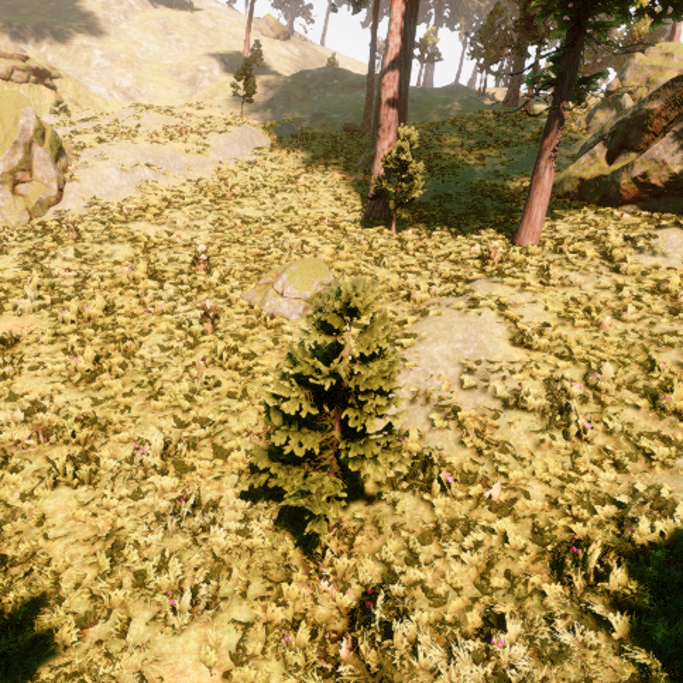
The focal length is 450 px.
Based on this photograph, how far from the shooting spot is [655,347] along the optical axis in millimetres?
8052

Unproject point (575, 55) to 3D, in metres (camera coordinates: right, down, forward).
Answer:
(6.45, -7.89, 11.40)

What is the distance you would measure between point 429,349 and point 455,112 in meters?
34.5

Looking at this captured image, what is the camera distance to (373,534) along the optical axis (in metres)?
6.43

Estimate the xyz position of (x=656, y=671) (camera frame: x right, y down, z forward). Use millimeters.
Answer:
(2853, 2939, 4174)

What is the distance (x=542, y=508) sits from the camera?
604 cm

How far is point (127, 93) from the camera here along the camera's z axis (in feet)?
149

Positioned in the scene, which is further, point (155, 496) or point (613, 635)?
point (155, 496)

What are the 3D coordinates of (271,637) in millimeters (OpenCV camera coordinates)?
(-736, 3202, 5321)

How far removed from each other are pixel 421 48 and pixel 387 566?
67.0 m

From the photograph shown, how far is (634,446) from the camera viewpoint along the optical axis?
21.7 ft

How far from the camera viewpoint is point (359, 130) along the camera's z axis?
31.4 meters

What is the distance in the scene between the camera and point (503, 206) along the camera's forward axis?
1800 cm

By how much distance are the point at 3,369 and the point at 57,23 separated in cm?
5929

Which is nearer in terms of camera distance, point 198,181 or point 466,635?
point 466,635

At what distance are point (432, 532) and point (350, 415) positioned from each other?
2151 millimetres

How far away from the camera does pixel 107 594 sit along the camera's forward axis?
5451 millimetres

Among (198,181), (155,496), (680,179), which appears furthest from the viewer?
(198,181)

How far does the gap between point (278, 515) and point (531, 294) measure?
7.15 meters

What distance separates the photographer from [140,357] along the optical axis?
914 cm

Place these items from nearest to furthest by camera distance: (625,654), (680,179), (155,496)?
1. (625,654)
2. (155,496)
3. (680,179)

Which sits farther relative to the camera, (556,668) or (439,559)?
(439,559)

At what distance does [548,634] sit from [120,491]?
5552 millimetres
